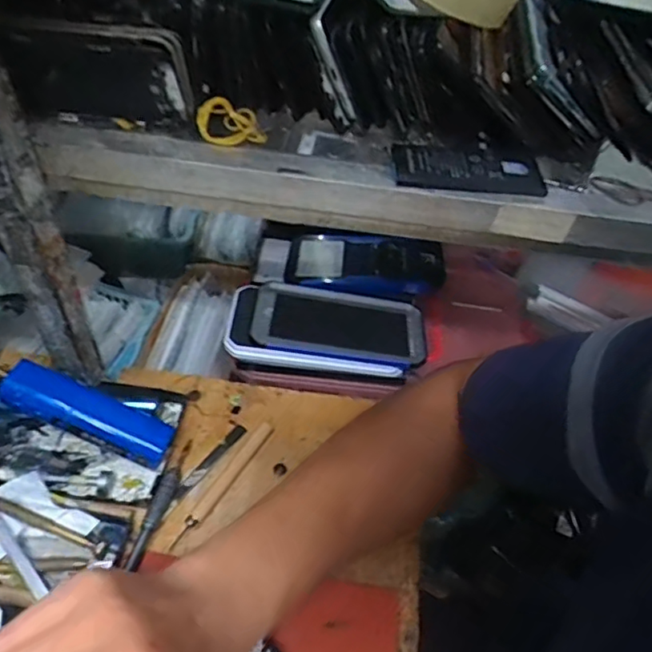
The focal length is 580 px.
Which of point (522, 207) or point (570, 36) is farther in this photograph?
point (570, 36)

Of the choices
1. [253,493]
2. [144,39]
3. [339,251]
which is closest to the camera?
[144,39]

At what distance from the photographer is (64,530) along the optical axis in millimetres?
427

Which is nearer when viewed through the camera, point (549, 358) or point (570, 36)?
point (549, 358)

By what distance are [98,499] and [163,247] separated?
43.4 cm

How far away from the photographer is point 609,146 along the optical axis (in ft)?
1.241

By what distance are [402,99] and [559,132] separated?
4.31 inches

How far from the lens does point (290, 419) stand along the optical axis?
52.1 centimetres

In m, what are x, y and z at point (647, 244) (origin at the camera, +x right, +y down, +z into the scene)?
(0.203, -0.051, 0.367)

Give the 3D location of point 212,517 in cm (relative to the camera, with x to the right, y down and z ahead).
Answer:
(-8.8, 15.0, 45.4)

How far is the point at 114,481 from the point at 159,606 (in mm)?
225

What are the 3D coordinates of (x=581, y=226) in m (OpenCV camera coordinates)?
(0.161, -0.063, 0.368)

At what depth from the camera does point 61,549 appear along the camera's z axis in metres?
0.426

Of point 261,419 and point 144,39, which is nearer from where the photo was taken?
point 144,39

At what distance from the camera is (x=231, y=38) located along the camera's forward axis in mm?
390

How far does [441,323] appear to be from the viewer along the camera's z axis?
638mm

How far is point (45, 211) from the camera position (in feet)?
1.355

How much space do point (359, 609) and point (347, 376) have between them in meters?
0.223

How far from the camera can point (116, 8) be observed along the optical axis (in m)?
0.375

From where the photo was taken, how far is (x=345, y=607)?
41.1 centimetres

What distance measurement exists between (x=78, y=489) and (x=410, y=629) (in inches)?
10.59

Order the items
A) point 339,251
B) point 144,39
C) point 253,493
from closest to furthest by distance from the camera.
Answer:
point 144,39
point 253,493
point 339,251

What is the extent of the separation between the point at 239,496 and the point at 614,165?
364 mm
